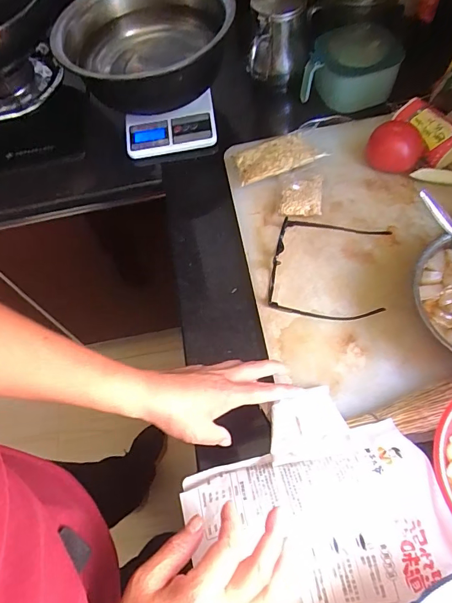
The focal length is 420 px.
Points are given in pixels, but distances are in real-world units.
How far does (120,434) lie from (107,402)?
105.7cm

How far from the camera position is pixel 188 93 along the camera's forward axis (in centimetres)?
65.5

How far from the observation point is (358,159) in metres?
0.640

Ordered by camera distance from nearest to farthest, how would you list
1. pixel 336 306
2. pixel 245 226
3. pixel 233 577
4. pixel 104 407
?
pixel 233 577, pixel 104 407, pixel 336 306, pixel 245 226

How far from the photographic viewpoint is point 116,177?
2.577 ft

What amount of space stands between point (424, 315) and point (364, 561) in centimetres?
25.3

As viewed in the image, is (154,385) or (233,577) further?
(154,385)

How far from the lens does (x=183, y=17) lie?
0.708m

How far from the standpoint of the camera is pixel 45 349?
1.090ft

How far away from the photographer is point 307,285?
0.556 meters

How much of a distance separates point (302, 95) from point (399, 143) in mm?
220

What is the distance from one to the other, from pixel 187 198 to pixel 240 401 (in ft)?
1.685

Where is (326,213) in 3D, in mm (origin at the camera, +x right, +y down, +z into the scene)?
(144, -126, 600)

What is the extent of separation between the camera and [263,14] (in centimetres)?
64.4

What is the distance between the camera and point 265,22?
2.133ft

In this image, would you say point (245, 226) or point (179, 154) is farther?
point (179, 154)

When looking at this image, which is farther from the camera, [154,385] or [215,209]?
[215,209]

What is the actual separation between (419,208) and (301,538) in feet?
1.493

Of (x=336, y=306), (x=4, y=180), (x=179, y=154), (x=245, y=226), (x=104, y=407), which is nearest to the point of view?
(x=104, y=407)

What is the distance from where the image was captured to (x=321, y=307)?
53.9 centimetres

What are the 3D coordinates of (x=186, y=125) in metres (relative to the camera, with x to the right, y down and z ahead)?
(-0.067, -0.297, 0.711)

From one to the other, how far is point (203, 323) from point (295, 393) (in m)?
0.204

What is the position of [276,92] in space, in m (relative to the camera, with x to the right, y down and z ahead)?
(0.090, -0.370, 0.742)
